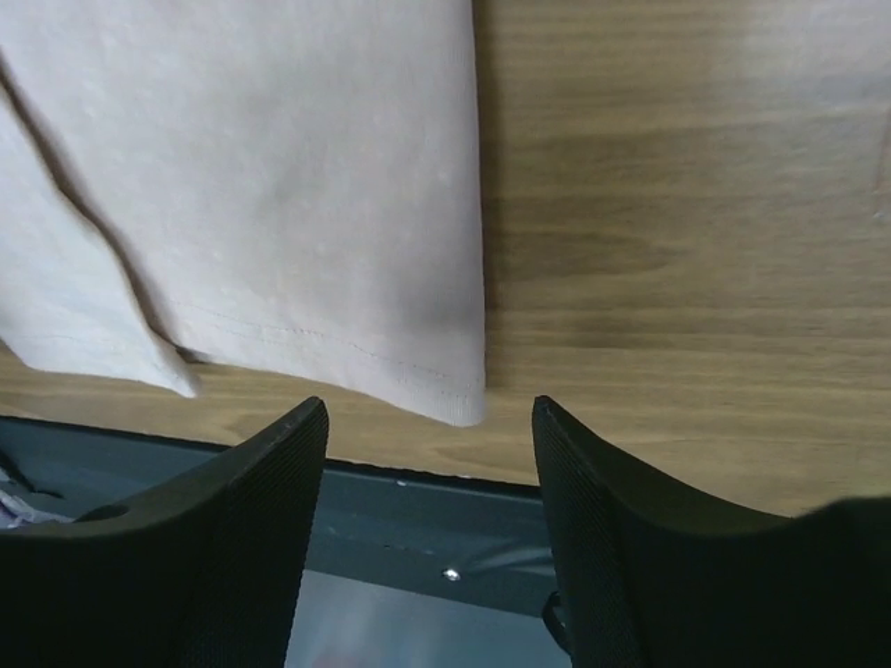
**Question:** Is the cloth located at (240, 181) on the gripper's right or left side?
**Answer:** left

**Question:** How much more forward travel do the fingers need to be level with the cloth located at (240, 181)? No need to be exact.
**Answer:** about 2 in

